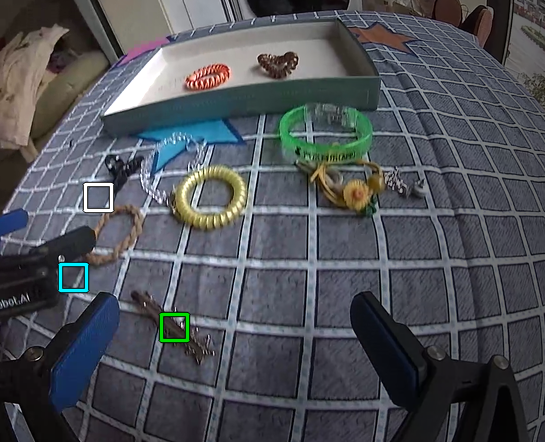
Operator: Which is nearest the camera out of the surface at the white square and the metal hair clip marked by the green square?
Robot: The metal hair clip marked by the green square
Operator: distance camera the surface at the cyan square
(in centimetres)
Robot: 17.2 centimeters
